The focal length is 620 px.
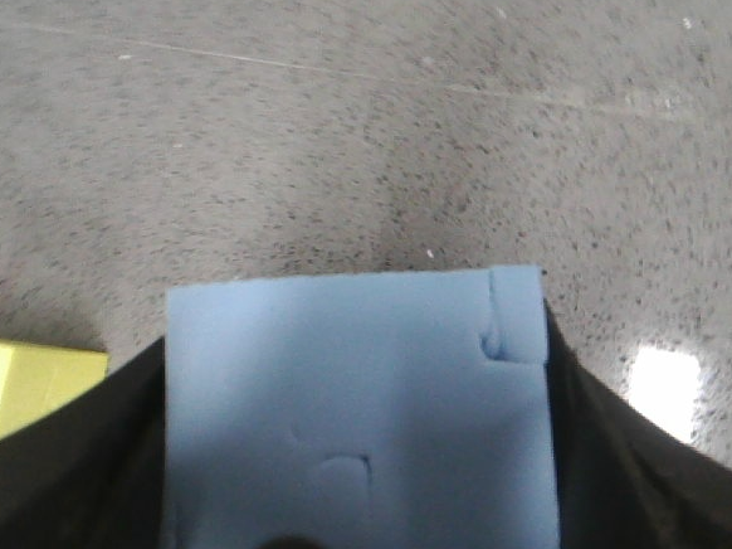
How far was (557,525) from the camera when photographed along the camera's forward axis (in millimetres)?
90

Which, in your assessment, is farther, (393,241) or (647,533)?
(393,241)

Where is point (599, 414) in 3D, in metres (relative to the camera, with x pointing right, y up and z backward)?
(0.033, -0.020, -0.088)

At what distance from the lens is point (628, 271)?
251 mm

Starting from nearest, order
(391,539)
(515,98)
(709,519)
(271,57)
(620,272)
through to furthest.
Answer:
(709,519) → (391,539) → (620,272) → (515,98) → (271,57)

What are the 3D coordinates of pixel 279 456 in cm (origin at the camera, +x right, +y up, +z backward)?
(-1.2, -2.6, -9.1)

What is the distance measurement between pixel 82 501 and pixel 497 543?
0.179 feet

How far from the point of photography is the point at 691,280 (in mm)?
245

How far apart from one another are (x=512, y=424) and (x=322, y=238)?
20.3cm

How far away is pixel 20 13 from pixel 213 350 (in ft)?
1.187

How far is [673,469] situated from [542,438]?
20 mm

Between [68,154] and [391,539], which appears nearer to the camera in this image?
[391,539]

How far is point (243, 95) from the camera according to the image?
12.29 inches

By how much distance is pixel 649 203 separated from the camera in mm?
254

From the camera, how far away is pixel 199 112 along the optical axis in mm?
317

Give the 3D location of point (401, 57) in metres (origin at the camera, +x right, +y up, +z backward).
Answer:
(0.017, 0.105, -0.294)

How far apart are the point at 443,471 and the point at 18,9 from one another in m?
0.393

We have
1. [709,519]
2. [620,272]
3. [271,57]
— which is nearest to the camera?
[709,519]

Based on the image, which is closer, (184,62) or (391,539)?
(391,539)

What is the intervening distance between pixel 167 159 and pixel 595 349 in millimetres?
223

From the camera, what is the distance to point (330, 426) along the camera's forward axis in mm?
91

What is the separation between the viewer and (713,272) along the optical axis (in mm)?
243

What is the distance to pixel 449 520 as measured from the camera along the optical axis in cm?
8.9
